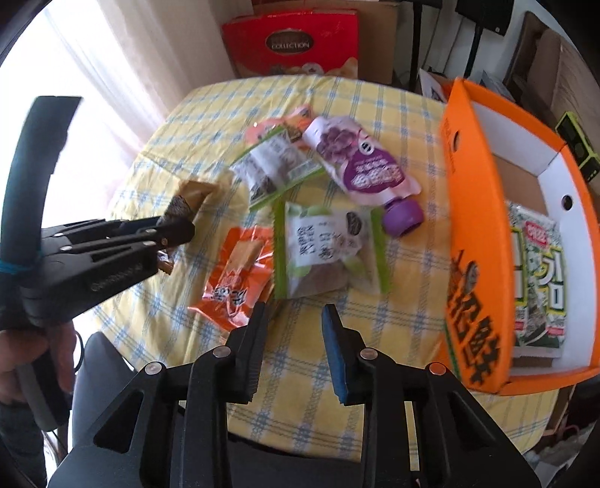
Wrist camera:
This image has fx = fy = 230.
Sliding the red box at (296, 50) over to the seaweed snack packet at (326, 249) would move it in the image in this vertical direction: down.
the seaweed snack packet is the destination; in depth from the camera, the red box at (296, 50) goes closer
